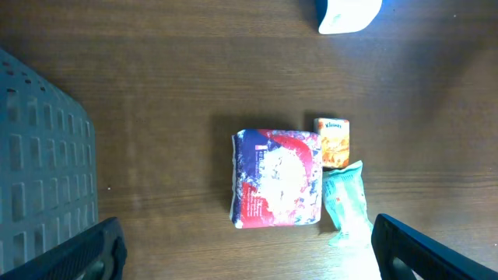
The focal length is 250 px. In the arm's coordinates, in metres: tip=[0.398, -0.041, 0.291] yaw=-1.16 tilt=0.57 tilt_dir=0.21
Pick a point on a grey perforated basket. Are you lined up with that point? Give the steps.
Grey perforated basket: pixel (47, 132)
Going straight down, the gripper lands at: (224, 182)
Offset right in the picture ~ -0.182 m
Offset up in the picture ~ 0.056 m
Picture right, in the arm's axes = (cos(yaw), sin(yaw)) = (cos(-1.16), sin(-1.16)) = (0.399, -0.917)
Picture up, in the arm's axes = (-sin(yaw), cos(yaw)) = (0.917, 0.399)
Move = offset right * picture right + offset up * picture up = -0.182 * (0.399, -0.917) + 0.056 * (0.917, 0.399) = (-0.021, 0.189) m
Goal = tip + move = (0.398, -0.041) + (-0.021, 0.189) = (0.377, 0.148) m
Distance to move = sqrt((-0.021)**2 + 0.189**2) = 0.190 m
Lined up (within 0.02 m)? 0.190 >= 0.02, so no
